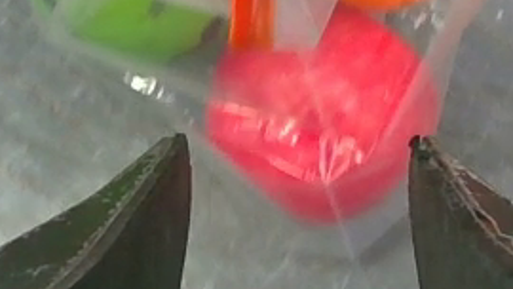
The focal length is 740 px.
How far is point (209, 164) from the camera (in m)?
0.296
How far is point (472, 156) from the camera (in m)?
0.308
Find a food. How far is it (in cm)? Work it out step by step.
Pixel: (318, 124)
Endpoints: (254, 182), (392, 32)
Size in pixels = sqrt((392 - 254)^2 + (182 - 32)^2) = 204 px
Physical size ≈ 6.5 cm
Distance = focal length * physical size / size in pixels = 740 * 6.5 / 204 = 23.6 cm
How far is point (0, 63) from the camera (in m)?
0.306
